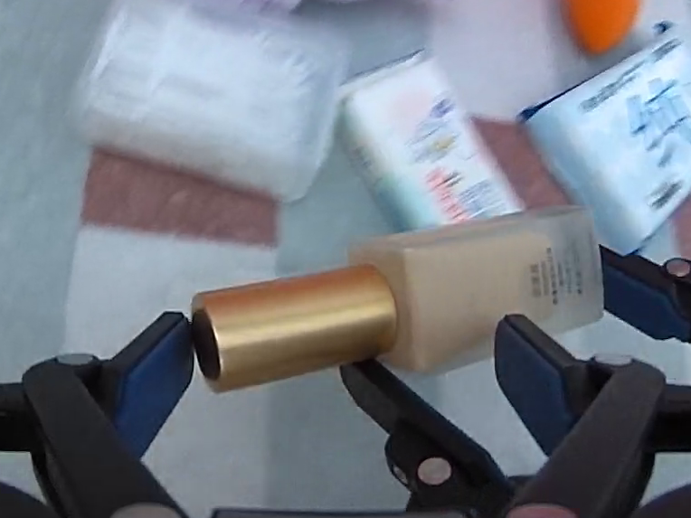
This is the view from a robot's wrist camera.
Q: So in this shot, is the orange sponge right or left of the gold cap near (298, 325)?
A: Right.
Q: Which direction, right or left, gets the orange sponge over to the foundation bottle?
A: Left.
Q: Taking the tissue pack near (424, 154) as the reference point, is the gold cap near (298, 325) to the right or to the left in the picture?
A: Left.
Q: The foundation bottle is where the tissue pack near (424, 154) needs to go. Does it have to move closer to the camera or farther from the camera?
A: Closer.
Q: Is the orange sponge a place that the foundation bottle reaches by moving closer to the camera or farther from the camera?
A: Farther.
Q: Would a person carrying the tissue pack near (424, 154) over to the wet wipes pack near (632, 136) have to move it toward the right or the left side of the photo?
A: Right.
